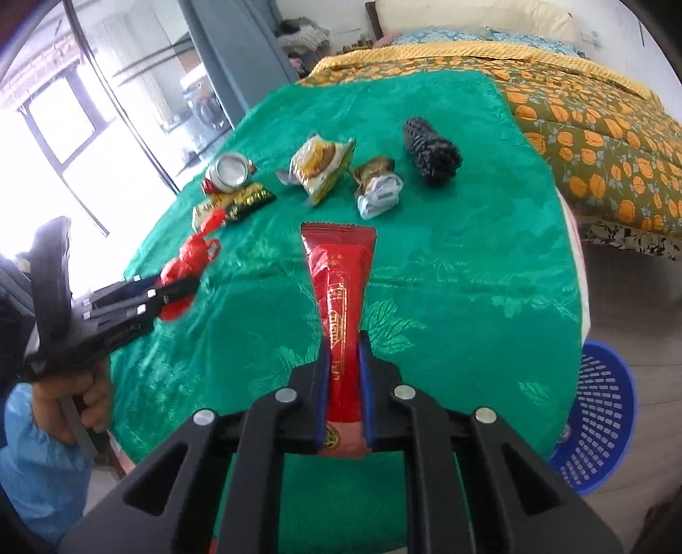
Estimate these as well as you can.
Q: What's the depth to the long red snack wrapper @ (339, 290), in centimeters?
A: 11.8
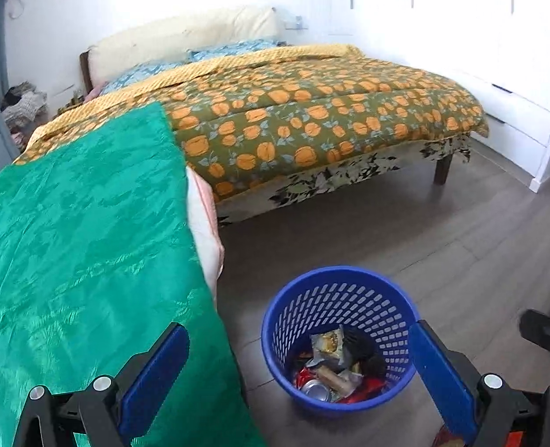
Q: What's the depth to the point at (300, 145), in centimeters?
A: 58.9
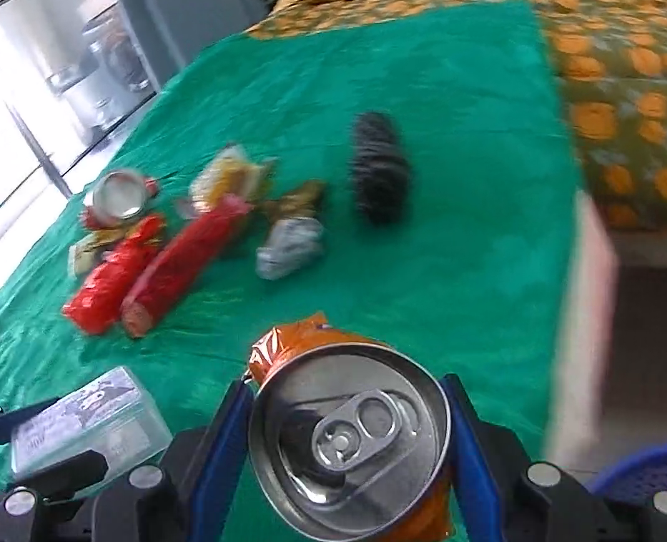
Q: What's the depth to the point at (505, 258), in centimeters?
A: 23.9
